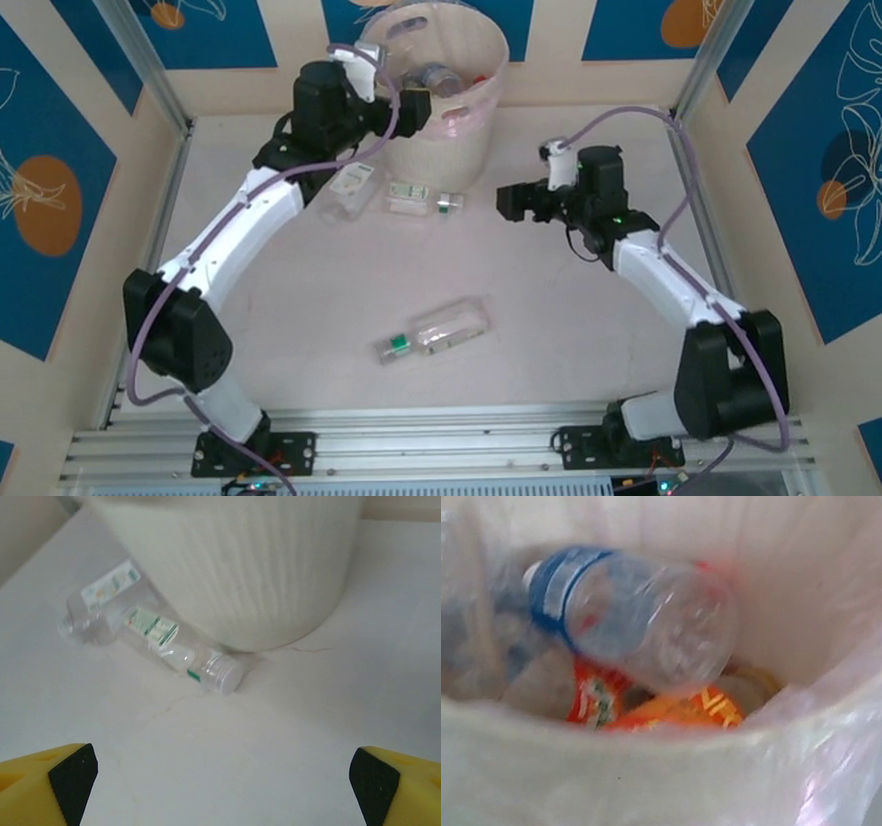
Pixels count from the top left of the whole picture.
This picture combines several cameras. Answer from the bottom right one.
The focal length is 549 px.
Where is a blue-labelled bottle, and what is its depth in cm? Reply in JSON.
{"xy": [631, 616], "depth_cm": 28.7}
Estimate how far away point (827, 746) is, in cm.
15.4
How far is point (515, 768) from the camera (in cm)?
13.6
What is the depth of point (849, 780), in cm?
21.5
